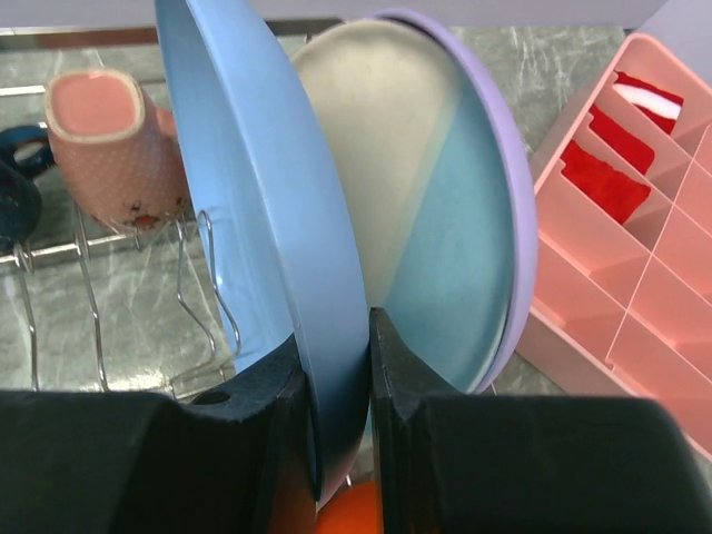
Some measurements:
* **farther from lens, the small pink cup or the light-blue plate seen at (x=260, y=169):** small pink cup
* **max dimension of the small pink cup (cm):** 9.1
